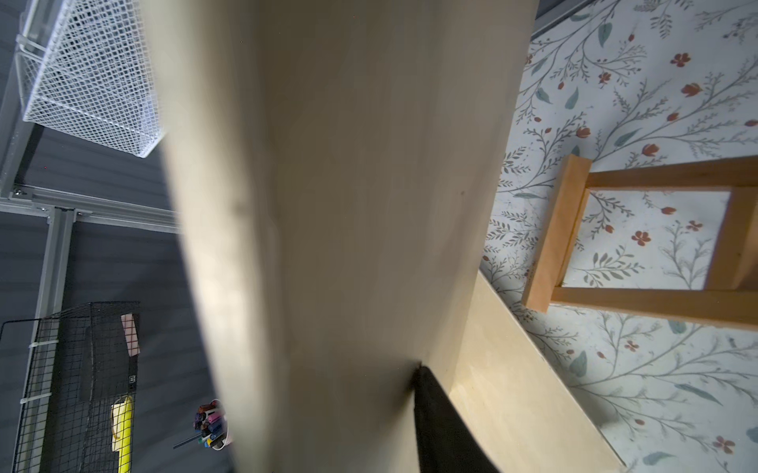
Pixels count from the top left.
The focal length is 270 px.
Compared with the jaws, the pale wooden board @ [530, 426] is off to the right.
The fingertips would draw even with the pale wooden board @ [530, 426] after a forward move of 5 in.
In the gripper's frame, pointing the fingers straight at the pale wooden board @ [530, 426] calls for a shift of 8 in to the right and 10 in down.
